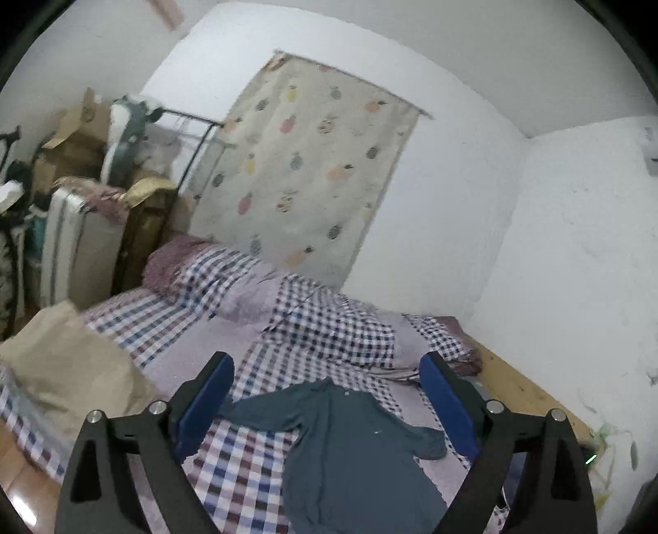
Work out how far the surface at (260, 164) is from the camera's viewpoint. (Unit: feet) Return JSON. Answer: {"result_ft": 4.8}
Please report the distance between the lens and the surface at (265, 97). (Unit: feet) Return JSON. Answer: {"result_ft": 4.5}
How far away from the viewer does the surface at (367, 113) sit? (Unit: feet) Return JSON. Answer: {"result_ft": 4.7}
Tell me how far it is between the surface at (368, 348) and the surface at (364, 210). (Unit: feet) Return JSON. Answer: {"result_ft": 2.9}
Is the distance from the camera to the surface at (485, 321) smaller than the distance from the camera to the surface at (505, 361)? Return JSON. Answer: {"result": false}
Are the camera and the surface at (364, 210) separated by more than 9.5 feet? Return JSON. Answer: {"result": false}
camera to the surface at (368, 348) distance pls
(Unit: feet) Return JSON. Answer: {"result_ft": 4.0}
